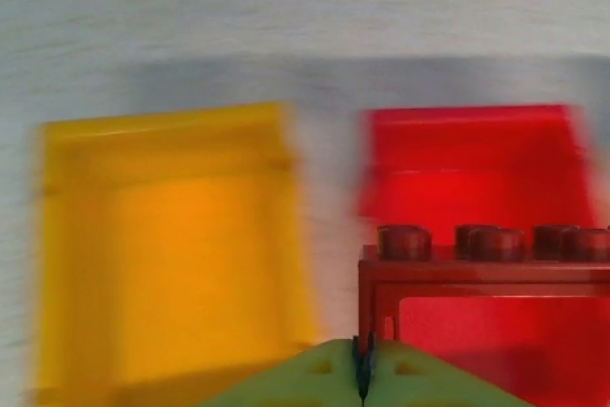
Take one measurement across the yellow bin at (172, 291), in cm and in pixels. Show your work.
Actual span: about 11.6 cm
Opposite edges: (38, 313), (306, 288)
Apparent span = sqrt((306 - 38)^2 + (313 - 288)^2) = 269 px
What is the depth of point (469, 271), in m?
0.092
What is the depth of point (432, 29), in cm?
37.8
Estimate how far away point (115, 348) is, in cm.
28.2
